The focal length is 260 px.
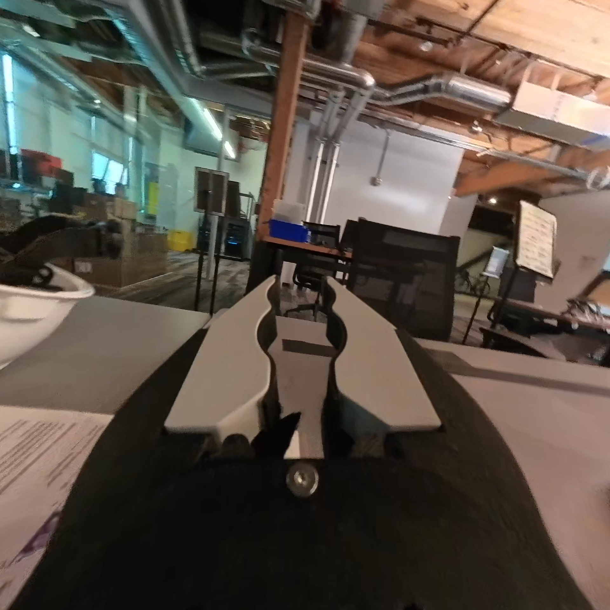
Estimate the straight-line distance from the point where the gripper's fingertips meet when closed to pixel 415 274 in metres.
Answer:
0.981

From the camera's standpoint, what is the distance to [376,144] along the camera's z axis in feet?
13.966

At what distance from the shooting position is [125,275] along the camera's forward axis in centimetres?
279.2

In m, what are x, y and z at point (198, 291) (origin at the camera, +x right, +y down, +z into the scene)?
(-0.850, -0.110, 2.035)

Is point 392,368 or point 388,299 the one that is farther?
point 388,299

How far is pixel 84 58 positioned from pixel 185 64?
2.172 m

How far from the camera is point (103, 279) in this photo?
2.699 meters

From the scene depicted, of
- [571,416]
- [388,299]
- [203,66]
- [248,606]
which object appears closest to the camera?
[248,606]

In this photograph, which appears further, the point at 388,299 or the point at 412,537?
the point at 388,299

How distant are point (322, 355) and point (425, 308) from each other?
749 millimetres

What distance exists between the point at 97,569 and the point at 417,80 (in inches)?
155.89

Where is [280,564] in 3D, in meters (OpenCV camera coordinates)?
(-0.004, 0.041, 0.040)

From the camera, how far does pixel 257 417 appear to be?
0.225 feet

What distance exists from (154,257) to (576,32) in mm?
5044

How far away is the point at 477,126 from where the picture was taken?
10.534ft

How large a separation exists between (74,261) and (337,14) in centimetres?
358.8

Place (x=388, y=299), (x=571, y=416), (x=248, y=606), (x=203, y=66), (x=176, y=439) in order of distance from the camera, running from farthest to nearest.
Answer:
(x=203, y=66)
(x=388, y=299)
(x=571, y=416)
(x=176, y=439)
(x=248, y=606)

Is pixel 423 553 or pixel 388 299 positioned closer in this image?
pixel 423 553

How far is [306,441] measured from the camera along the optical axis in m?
0.238

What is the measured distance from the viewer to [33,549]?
133 mm

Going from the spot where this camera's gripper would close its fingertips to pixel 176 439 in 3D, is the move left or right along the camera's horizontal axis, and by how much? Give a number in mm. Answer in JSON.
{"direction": "left", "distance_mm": 31}

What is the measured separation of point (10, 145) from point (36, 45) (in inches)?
59.54

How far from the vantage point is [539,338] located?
129.04 inches

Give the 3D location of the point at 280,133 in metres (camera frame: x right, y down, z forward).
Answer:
(-0.227, -1.598, 2.386)

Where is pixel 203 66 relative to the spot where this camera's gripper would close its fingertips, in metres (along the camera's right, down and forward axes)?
(-1.130, -2.634, 2.695)

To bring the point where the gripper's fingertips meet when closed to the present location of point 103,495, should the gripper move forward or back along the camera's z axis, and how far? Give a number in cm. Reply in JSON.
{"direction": "back", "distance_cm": 10.1}

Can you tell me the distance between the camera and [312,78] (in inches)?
103.44
